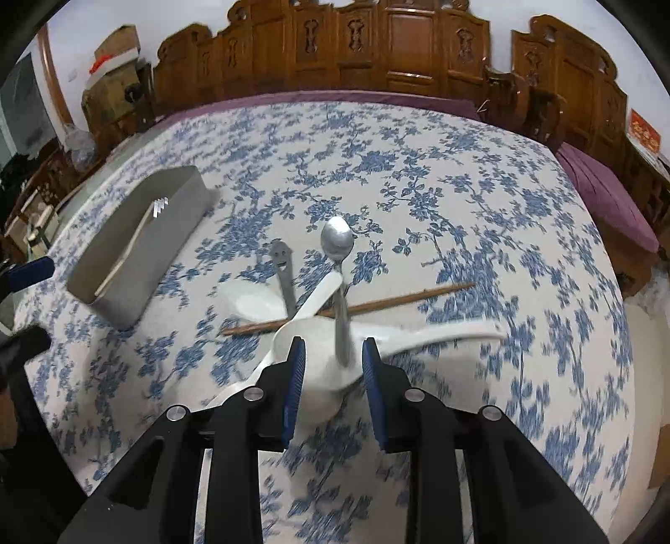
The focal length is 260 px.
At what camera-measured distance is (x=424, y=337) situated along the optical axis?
0.525 feet

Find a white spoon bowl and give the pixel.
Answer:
(310, 338)

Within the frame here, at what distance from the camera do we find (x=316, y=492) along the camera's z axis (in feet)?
0.404

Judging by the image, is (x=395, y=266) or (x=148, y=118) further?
(x=148, y=118)

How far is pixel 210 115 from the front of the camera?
587 millimetres

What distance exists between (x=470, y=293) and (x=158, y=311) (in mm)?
289

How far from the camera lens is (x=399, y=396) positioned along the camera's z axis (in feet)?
0.258

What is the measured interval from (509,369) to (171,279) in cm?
32.2

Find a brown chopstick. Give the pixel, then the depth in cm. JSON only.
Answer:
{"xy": [398, 299], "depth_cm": 19.6}

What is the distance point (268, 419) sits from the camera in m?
0.069

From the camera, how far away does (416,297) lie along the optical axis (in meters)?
0.197

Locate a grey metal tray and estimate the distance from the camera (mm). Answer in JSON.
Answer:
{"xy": [126, 301], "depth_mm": 188}

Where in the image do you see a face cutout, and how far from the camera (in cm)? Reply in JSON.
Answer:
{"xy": [283, 263], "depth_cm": 22.9}

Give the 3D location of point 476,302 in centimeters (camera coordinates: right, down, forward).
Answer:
(11.8, 1.7, 19.0)

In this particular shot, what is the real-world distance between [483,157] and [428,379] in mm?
355

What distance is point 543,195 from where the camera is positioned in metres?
0.268

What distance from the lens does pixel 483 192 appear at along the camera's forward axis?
0.272 meters

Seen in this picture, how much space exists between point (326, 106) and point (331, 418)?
58.3 centimetres

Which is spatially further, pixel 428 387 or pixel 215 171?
pixel 215 171

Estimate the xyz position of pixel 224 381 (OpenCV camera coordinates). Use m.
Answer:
(-0.082, 0.074, 0.171)

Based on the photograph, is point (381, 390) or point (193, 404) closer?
point (381, 390)

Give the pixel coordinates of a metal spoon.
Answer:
(336, 247)
